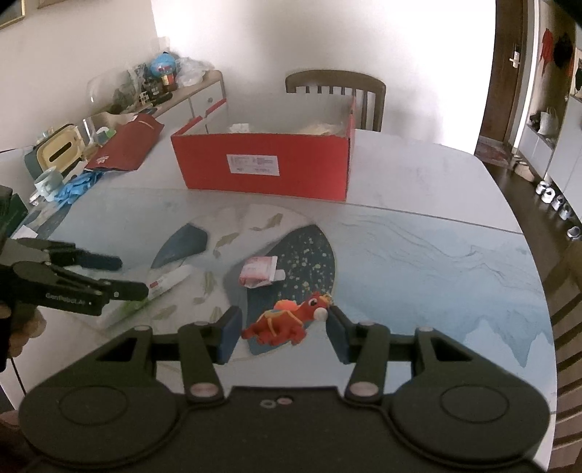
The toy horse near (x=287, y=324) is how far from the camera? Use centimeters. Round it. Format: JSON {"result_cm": 14}
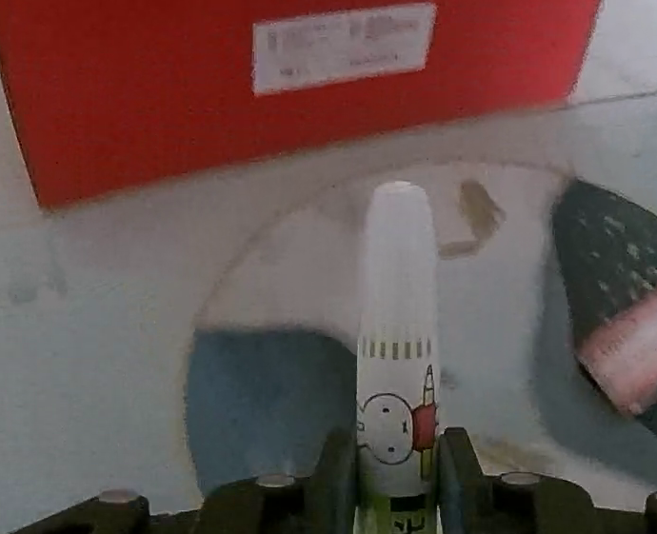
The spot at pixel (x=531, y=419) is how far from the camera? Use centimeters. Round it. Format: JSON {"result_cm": 24}
